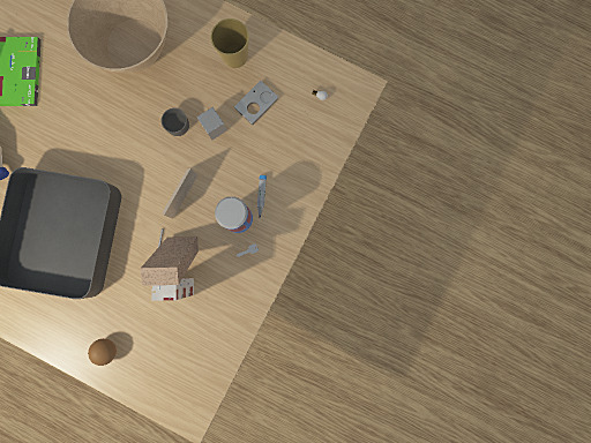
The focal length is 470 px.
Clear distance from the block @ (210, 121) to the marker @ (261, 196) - 13.1 cm
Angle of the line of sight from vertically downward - 6°
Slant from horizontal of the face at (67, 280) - 0°
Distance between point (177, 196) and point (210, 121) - 18.0 cm
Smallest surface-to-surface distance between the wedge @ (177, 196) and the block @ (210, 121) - 8.6 cm
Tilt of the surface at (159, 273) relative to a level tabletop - 19°
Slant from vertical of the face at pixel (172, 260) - 21°
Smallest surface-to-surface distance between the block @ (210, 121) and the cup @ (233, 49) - 10.9 cm
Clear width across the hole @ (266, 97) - 2.9 cm
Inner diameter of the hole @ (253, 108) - 2.9 cm
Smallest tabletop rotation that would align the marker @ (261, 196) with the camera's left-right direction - 86°
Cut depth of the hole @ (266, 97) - 0.5 cm
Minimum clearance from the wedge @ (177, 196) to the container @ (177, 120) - 7.9 cm
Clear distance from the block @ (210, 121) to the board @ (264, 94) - 4.2 cm
